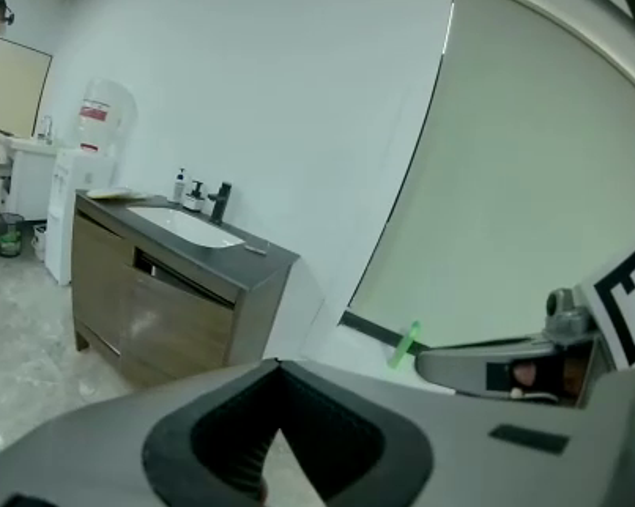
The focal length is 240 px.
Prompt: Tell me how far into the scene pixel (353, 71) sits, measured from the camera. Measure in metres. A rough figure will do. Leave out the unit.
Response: 0.85

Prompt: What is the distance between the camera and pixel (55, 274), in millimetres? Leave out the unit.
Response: 991

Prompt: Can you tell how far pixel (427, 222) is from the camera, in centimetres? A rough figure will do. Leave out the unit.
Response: 108

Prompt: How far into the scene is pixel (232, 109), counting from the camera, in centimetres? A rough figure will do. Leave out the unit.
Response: 95

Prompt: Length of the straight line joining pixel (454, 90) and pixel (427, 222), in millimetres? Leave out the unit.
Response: 658

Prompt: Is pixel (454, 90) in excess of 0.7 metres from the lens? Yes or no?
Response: yes

